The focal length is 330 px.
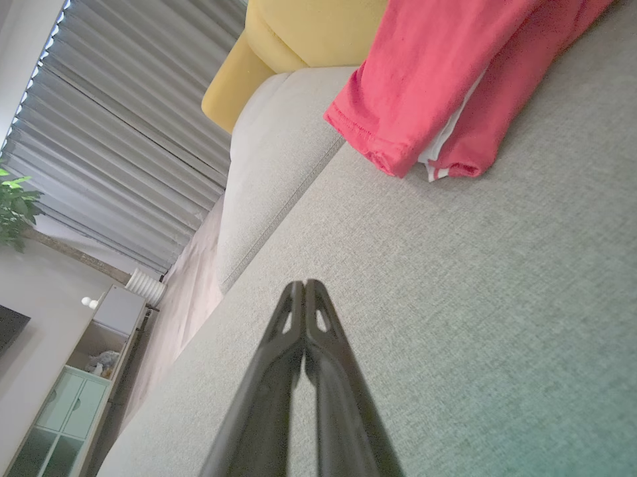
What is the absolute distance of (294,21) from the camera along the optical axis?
99.1 centimetres

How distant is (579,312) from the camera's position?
124mm

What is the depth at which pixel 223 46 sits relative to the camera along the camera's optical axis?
309.2 centimetres

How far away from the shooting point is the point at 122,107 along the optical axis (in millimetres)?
3106

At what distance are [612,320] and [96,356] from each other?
316.1cm

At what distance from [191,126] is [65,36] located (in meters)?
1.245

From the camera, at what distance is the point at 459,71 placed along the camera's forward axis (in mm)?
189

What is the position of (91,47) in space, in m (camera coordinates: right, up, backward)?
(-2.010, 1.700, -2.866)

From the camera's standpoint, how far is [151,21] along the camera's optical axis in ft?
9.492

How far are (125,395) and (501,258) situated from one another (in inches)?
110.80

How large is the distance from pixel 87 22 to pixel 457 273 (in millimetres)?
3840

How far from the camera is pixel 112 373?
219.6 centimetres

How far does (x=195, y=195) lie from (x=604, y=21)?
12.212 ft

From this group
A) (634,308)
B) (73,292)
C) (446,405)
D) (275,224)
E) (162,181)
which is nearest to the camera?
(634,308)

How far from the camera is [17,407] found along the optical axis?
1818 mm

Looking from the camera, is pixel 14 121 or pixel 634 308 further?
pixel 14 121

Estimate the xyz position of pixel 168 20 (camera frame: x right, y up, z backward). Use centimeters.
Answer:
(-132.2, 191.8, -292.0)

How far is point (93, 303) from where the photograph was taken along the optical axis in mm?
2716

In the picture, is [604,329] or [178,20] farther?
[178,20]

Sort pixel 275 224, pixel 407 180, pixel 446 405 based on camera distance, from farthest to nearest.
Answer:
pixel 275 224, pixel 407 180, pixel 446 405

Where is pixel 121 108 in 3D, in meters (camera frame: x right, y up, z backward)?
(-1.880, 1.242, -3.110)
